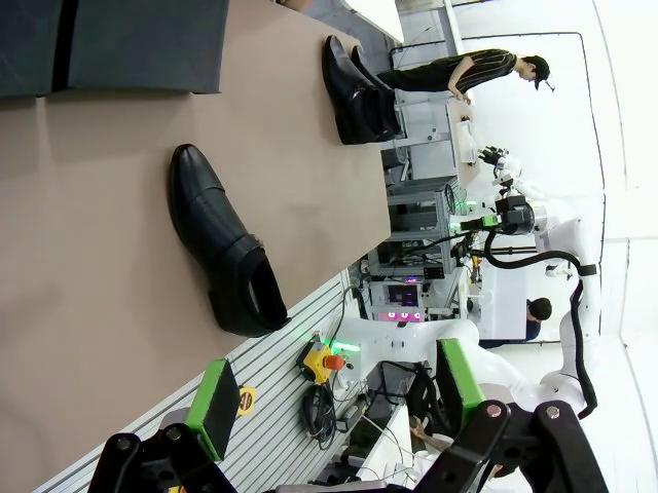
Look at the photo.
Prompt: the depth at pixel (421, 33)? A rough figure will do. Don't use digits.
Response: Three thousand six hundred nine millimetres

Prompt: Pixel (61, 261) closer than 600 millimetres to the lens?
Response: Yes

Prompt: Range to pixel (523, 42)? A rough figure will do. Don't use digits.
Response: Two thousand nine hundred fifty-six millimetres

Prompt: Please report the distance between the lens and pixel (330, 138). A rough figure will do. Don't use digits.
Response: Eight hundred sixteen millimetres

Prompt: How much extra distance from the camera does pixel (622, 351) have compared with pixel (33, 180)? A rough figure will do. Don't use digits.
Response: Two thousand six hundred eighty-two millimetres

Prompt: Guess how far pixel (151, 200) is from the lens. A rough figure will do. Don't use digits.
Response: Four hundred twenty-four millimetres

